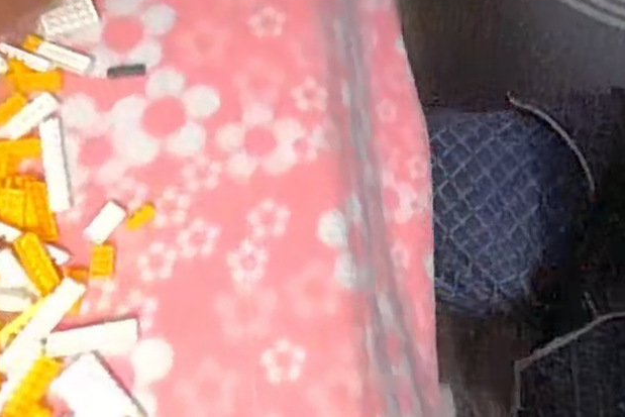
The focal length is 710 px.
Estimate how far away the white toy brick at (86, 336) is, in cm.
26.2
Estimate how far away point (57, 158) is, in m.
0.285
